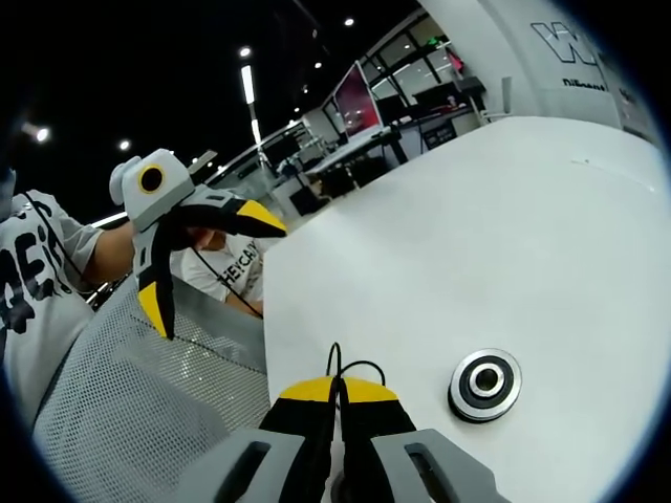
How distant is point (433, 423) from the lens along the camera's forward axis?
97mm

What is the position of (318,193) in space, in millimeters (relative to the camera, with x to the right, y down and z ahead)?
(-296, -1103, 3195)

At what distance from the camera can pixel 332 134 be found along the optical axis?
432.4 cm

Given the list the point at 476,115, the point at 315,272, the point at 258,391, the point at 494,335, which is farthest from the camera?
the point at 476,115

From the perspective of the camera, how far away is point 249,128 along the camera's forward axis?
3484mm

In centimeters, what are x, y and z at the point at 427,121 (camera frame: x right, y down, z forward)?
(75.0, -122.5, 145.8)

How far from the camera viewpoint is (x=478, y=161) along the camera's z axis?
0.339 meters

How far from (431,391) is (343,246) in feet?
0.806

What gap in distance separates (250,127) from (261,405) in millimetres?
4676

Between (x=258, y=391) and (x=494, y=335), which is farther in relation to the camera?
(x=258, y=391)

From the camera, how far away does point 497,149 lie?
1.141 feet

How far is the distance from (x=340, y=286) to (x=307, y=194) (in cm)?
312.3

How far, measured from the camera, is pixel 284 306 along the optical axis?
0.917 ft

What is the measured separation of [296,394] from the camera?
0.080 metres

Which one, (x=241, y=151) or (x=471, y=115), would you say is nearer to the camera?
(x=471, y=115)

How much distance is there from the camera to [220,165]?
13.189 ft

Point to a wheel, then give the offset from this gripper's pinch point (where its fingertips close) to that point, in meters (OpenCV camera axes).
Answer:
[484, 385], offset (0.072, -0.001, -0.042)

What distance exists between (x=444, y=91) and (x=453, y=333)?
2.799 metres
